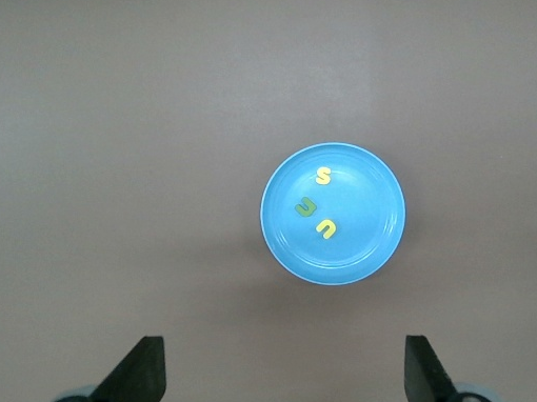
depth reading for the blue plate at (366,238) ... 23 in
the blue plate at (366,238) horizontal side vs hand ... right
